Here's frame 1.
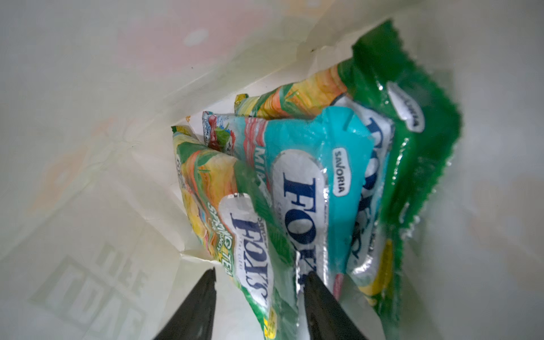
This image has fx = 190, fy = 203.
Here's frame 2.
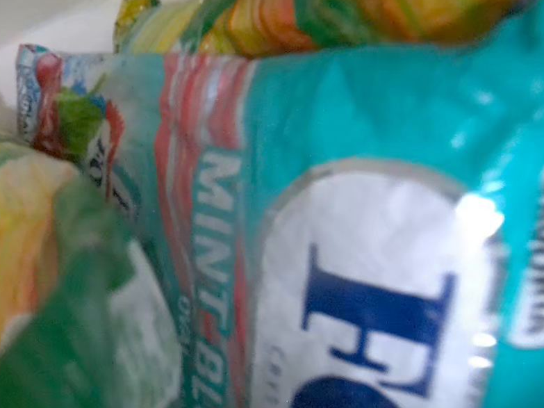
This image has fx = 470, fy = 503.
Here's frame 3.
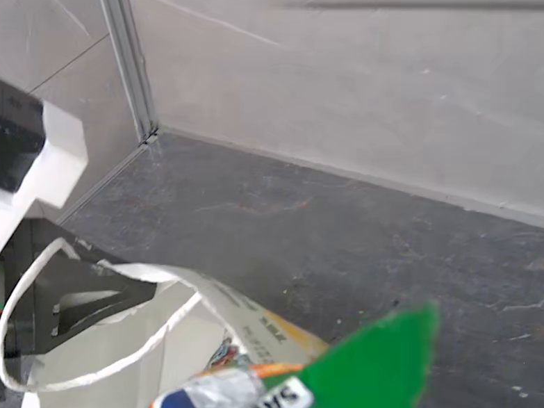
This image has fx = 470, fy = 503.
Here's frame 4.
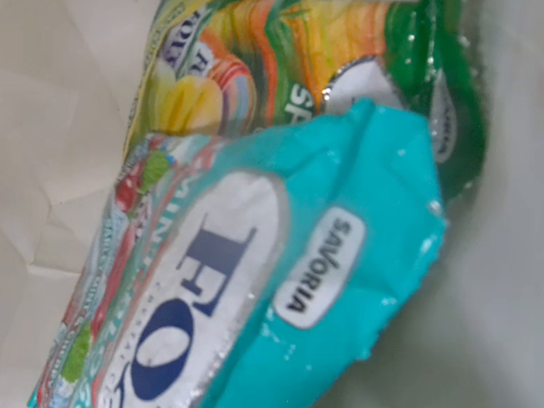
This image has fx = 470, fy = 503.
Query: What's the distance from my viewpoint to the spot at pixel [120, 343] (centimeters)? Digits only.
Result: 9.7
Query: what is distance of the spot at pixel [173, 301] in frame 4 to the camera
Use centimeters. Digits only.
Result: 9.4
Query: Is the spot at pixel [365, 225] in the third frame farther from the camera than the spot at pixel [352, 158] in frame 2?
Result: yes
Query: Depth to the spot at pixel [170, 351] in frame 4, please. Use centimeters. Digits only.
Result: 9.0
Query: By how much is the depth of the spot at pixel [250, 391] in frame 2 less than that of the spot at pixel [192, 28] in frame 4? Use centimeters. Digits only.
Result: 8.1
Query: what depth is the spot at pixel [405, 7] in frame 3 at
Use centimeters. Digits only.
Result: 63.0
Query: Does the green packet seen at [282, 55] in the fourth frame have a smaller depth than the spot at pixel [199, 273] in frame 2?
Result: no
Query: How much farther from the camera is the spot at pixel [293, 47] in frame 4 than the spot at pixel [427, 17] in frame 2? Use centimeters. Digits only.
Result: 6.0
